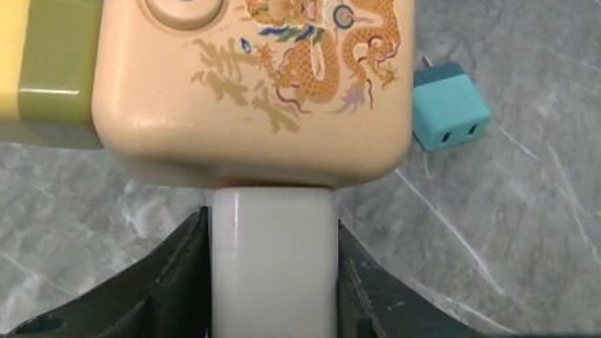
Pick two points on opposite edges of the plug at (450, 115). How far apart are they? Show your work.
Real span ≈ 4.9 cm
Endpoints: (438, 65), (457, 144)
Span in pixels = √((457 - 438)² + (144 - 65)²) = 81 px
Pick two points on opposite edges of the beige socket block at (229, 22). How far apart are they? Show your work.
Real span ≈ 5.4 cm
Endpoints: (104, 8), (412, 44)
Span in pixels = √((412 - 104)² + (44 - 8)²) = 310 px
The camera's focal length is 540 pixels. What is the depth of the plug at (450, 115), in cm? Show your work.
Depth = focal length × real span / span in pixels = 540 × 4.9 / 81 = 32.7 cm
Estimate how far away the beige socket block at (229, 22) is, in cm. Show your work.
Depth = focal length × real span / span in pixels = 540 × 5.4 / 310 = 9.4 cm
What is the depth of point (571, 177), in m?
0.320
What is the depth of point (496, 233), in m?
0.299
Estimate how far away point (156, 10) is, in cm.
8.7
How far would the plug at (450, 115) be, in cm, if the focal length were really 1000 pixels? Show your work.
Depth = focal length × real span / span in pixels = 1000 × 4.9 / 81 = 60.5 cm
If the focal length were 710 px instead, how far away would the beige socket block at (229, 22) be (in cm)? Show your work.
Depth = focal length × real span / span in pixels = 710 × 5.4 / 310 = 12.4 cm
